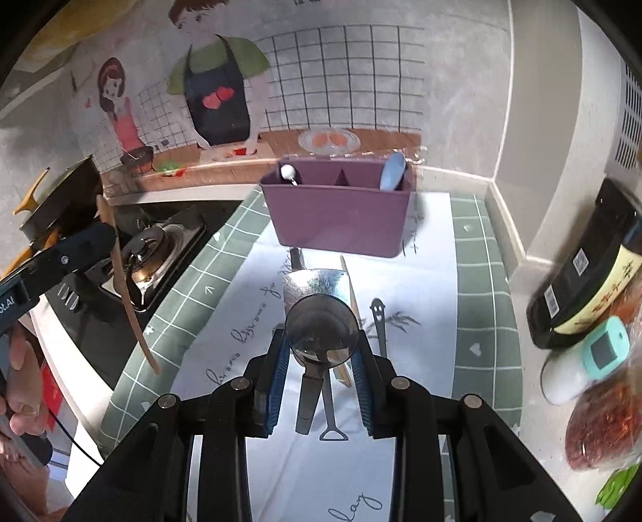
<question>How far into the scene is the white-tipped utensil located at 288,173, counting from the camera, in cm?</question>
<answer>33.1</answer>
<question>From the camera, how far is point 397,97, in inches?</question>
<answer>12.2</answer>
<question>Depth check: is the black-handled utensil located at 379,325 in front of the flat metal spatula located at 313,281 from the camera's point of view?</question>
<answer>no</answer>
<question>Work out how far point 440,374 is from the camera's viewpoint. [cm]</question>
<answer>21.9</answer>
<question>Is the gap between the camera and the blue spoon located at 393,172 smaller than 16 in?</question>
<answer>yes</answer>
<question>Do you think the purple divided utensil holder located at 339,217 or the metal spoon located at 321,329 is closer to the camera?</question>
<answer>metal spoon</answer>
